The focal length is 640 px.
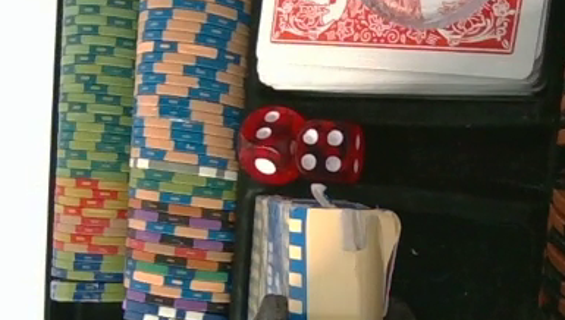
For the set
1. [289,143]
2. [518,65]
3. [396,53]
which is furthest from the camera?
[289,143]

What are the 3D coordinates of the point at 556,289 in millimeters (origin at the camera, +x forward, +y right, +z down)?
(134, 62, 29)

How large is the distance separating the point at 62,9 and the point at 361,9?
5.63 inches

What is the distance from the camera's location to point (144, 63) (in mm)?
227

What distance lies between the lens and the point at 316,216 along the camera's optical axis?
120 mm

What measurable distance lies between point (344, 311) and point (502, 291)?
68 mm

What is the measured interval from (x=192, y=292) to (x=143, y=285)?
17mm

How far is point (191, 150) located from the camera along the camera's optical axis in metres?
0.219

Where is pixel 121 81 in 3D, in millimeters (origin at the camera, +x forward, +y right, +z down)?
(252, -60, -29)

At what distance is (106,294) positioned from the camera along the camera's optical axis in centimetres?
24.2

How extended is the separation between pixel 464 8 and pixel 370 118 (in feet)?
0.151

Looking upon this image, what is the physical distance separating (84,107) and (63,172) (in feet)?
0.084

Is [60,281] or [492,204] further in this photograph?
[60,281]

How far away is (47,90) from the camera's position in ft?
1.093

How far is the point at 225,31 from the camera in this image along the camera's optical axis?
0.729 ft

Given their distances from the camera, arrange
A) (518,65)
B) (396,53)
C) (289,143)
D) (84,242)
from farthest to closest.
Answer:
(84,242) → (289,143) → (396,53) → (518,65)

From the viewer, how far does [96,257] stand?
9.58 inches

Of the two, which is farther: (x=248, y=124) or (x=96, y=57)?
(x=96, y=57)

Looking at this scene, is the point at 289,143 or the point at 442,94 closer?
the point at 442,94

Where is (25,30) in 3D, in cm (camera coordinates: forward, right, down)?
(34.8, -12.9, -6.5)

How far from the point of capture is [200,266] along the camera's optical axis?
21.9cm

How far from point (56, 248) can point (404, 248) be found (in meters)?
0.136

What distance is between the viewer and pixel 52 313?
257 millimetres
